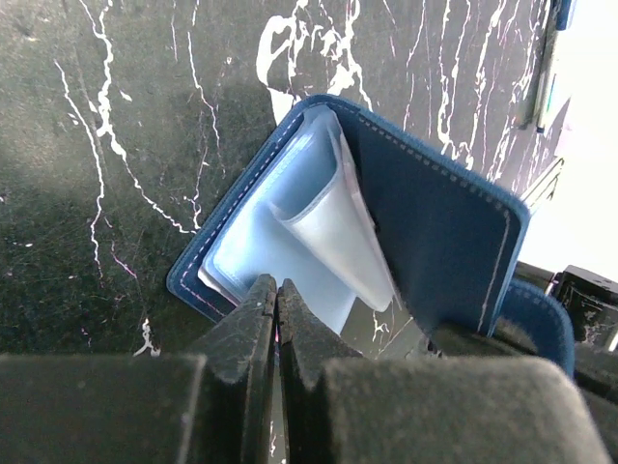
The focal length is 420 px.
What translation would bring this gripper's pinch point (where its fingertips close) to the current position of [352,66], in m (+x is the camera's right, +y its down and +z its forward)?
(0.029, -0.083, 0.014)

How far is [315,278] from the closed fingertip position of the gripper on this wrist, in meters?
0.033

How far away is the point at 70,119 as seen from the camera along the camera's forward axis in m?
0.088

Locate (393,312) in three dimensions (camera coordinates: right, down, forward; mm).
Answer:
(56, 54, 285)

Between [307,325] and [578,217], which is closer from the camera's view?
[307,325]

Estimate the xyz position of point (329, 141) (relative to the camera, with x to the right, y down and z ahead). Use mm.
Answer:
(7, -32, 150)

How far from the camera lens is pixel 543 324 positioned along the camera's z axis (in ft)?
0.449

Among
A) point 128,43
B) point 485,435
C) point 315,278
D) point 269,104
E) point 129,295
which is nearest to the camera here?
point 485,435

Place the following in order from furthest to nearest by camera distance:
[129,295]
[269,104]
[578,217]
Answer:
[578,217] > [269,104] > [129,295]

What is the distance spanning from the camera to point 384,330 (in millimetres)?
284

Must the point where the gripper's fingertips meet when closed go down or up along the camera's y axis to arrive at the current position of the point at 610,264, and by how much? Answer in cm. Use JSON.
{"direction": "down", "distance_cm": 2.8}

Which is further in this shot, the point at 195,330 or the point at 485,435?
the point at 195,330

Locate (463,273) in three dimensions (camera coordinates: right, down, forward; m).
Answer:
(0.049, 0.013, 0.135)

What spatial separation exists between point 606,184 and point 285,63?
62.5cm

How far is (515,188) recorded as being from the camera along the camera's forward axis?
0.463 meters

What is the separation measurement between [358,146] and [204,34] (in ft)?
0.204

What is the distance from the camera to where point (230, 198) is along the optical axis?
0.434 feet

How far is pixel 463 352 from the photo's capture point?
149 millimetres

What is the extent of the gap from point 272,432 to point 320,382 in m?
0.187

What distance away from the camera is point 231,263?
137 millimetres

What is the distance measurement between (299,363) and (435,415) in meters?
0.045

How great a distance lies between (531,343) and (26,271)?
5.91 inches

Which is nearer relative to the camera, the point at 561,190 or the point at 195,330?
the point at 195,330

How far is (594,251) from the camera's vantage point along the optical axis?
25.36 inches

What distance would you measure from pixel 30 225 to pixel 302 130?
0.291 ft

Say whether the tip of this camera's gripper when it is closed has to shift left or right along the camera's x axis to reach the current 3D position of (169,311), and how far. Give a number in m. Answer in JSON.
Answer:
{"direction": "left", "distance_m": 0.031}

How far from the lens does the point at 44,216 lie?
3.53 inches
